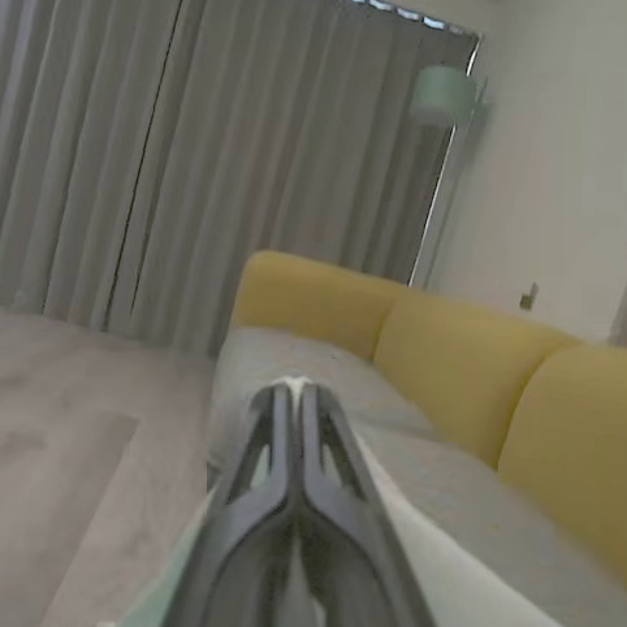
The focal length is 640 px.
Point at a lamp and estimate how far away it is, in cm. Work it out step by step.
Position in the image: (449, 95)
Endpoints: (414, 90), (477, 103)
Size in pixels = √((477 − 414)² + (103 − 90)²) = 64 px
Physical size ≈ 29.3 cm
Distance from the camera = focal length × physical size / size in pixels = 640 × 29.3 / 64 = 293.0 cm
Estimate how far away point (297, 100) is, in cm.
327.3
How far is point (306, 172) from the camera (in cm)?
333.8
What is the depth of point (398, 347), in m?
2.32
